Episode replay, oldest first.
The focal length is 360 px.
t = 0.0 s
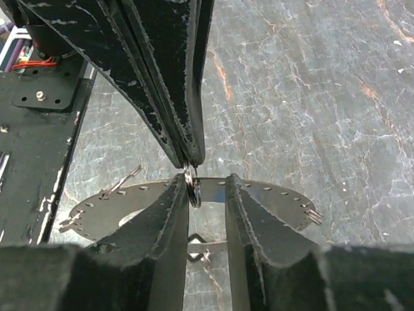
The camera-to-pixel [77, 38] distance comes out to ninety-one millimetres.
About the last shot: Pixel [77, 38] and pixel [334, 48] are four hundred twenty-nine millimetres apart.
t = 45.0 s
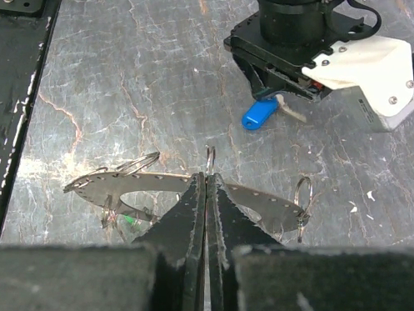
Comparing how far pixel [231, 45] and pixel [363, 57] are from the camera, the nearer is pixel [363, 57].
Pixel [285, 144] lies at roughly three hundred seventy-nine millimetres from the camera.
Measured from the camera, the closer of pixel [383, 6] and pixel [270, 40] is pixel [270, 40].
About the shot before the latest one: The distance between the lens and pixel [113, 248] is seventy-six millimetres.
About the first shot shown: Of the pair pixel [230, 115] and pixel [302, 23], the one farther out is pixel [302, 23].
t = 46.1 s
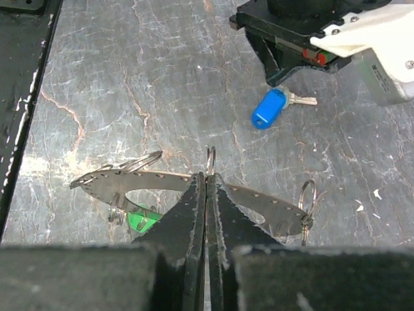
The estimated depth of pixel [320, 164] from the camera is three hundred sixty-eight millimetres.
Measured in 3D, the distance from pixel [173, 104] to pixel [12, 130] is one hundred fifty-seven millimetres.
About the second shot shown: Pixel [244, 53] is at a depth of three hundred six millimetres.
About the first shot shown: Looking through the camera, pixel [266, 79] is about four hundred thirty-five millimetres away.
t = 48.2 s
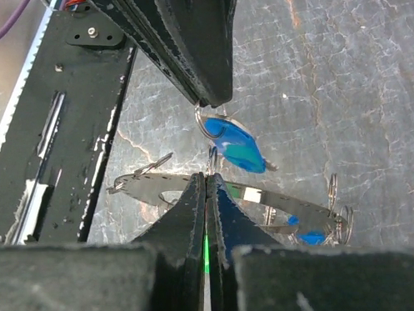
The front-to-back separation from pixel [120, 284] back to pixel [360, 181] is two hundred sixty-five millimetres.
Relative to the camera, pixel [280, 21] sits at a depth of three hundred sixty-four millimetres.
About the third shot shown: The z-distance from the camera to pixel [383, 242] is three hundred forty-nine millimetres.
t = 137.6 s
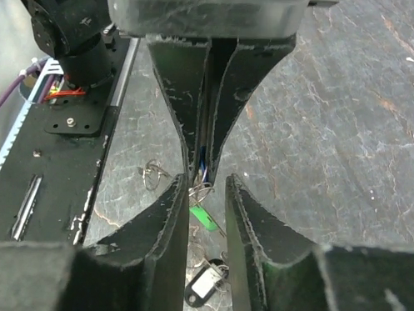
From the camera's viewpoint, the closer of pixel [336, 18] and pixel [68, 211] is pixel [68, 211].
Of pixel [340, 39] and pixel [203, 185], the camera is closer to pixel [203, 185].
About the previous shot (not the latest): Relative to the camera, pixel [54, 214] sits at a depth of three hundred thirty-eight millimetres.
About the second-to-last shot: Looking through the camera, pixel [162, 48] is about one hundred eleven millimetres away.
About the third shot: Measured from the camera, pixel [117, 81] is three hundred seventy-five millimetres away.
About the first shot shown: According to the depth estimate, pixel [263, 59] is four hundred forty-nine millimetres from the camera.
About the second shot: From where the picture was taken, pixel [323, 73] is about two hundred fifty-three millimetres away.
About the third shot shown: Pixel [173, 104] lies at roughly three hundred seventy-three millimetres from the camera.
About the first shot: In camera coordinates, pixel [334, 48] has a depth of four hundred fifty-six millimetres.
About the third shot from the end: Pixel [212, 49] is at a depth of four hundred millimetres.
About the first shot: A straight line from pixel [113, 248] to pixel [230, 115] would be three hundred forty-six millimetres long.
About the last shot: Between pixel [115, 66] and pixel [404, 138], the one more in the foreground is pixel [404, 138].
